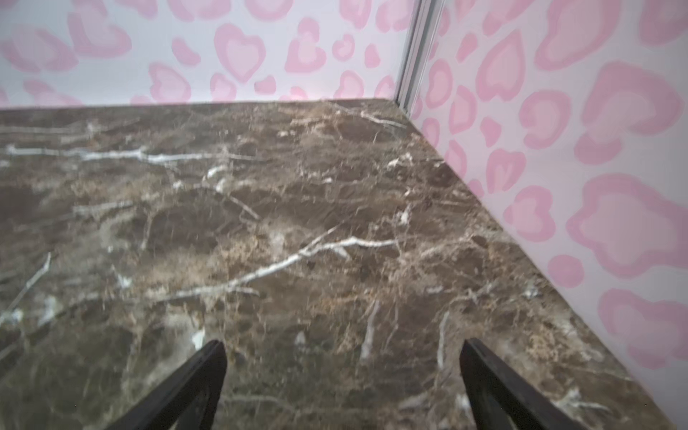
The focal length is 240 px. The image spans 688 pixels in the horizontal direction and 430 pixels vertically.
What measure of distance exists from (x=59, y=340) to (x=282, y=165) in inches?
8.64

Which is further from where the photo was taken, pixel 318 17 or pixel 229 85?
pixel 229 85

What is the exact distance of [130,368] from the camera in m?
0.15

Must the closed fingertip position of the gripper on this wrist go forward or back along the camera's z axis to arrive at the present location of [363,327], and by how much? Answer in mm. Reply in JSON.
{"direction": "forward", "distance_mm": 85}

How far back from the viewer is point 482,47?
0.33 metres

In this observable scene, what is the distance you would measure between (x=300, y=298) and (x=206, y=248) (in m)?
0.09

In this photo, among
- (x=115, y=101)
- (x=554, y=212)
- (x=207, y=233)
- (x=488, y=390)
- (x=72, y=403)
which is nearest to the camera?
(x=488, y=390)

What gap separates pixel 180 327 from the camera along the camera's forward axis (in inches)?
6.54

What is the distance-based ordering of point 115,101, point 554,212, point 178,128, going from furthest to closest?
point 115,101
point 178,128
point 554,212

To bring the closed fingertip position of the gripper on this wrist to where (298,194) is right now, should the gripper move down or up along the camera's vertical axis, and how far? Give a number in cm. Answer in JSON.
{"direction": "up", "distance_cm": 7.2}

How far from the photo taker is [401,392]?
0.15m

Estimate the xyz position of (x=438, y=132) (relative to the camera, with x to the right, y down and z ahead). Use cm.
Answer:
(16.8, -13.9, 42.9)

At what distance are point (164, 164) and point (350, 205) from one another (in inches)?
8.50

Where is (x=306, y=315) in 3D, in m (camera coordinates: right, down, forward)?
(-0.028, 0.069, 0.180)

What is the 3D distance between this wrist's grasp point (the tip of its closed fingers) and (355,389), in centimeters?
8.0

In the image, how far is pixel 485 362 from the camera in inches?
3.11

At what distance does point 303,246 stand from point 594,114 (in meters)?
0.30

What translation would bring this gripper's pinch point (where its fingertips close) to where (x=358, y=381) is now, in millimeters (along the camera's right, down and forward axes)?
(11, 50, 62)

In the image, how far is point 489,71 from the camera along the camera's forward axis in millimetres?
325

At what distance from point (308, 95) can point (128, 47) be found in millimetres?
260

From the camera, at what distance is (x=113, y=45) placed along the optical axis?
33.1cm

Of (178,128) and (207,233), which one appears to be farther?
(178,128)

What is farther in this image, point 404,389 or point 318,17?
point 318,17

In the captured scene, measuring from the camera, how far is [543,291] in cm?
21.4

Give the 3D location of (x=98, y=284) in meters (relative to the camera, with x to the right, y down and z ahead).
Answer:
(-0.184, 0.048, 0.180)

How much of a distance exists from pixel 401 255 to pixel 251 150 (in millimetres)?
220

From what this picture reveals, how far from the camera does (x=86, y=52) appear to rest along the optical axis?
0.33 meters
